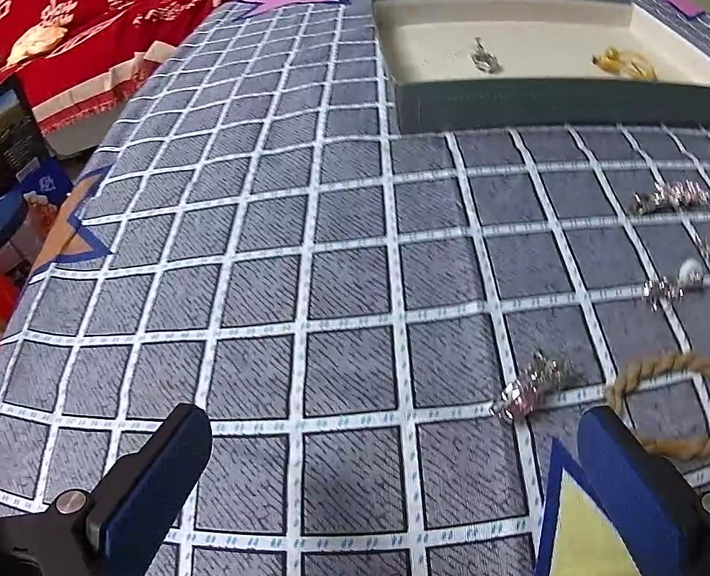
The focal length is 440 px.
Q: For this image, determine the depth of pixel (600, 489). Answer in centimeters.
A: 8.5 cm
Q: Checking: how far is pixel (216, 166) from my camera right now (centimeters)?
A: 26.2 cm
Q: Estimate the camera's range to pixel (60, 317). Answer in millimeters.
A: 201 mm
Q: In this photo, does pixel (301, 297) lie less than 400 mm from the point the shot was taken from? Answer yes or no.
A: yes
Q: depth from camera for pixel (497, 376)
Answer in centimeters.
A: 15.5 cm
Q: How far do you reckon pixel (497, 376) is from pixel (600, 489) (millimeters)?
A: 71 mm
